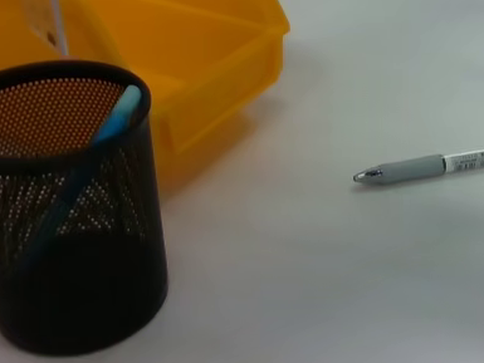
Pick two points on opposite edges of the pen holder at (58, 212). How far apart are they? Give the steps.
True size ≈ 13.0 cm
Edges: (39, 63), (67, 356)
Apparent size = √((67 − 39)² + (356 − 63)²) = 294 px
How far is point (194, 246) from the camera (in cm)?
40.1
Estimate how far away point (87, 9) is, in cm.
38.3
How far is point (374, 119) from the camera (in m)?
0.516
